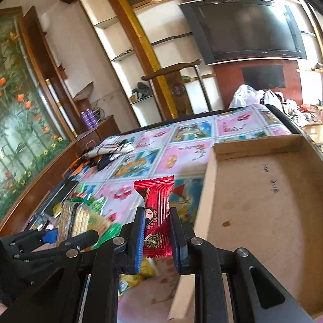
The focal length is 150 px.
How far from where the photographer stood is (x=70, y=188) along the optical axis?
455 mm

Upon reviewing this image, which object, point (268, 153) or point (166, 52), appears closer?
point (268, 153)

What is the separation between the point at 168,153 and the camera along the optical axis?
41.5cm

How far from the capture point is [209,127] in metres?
0.47

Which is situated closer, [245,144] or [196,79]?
[245,144]

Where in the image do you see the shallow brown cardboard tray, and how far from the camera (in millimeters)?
(268, 210), 168 millimeters

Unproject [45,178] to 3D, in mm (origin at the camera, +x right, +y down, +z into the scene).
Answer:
(-961, 121, 997)

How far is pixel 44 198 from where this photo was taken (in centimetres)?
94.7

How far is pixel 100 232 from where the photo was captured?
0.20 m

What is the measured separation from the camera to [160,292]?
138 millimetres

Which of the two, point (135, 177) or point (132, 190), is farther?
point (135, 177)

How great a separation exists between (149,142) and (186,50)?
1270 millimetres

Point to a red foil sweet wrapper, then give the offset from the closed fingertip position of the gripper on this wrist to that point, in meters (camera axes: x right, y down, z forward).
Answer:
(155, 214), offset (0.001, -0.005, -0.015)

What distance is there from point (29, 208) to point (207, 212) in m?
1.25

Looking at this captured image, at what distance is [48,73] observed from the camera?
116.3 centimetres

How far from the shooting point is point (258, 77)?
115.5 centimetres

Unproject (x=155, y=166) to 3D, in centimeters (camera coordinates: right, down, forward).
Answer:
(-1.5, 1.3, 38.2)

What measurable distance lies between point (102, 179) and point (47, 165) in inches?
41.73

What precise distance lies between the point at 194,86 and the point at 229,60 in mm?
472
